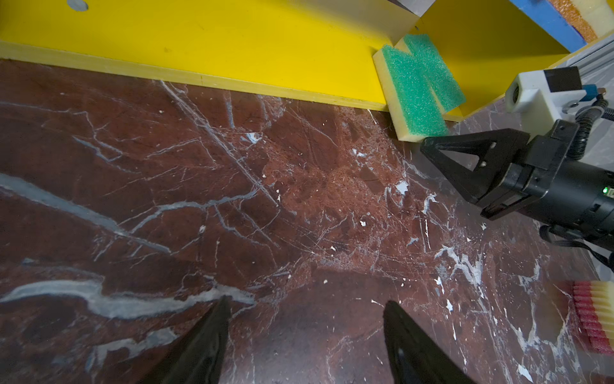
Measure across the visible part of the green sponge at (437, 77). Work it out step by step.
True size ~ 11.9 cm
Edge pixels: (407, 34), (457, 106)
Size in pixels = sqrt((457 - 407)**2 + (106 - 34)**2) = 88 px
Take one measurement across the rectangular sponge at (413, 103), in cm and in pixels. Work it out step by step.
True size ~ 11.6 cm
Edge pixels: (396, 49), (424, 138)
Size in pixels = sqrt((424 - 396)**2 + (138 - 49)**2) = 93 px
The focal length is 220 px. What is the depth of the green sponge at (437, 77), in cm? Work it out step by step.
Distance = focal length * true size / size in pixels = 220 * 11.9 / 88 = 29.8 cm
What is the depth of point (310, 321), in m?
0.156
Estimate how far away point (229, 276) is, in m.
0.141
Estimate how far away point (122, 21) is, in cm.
14.8
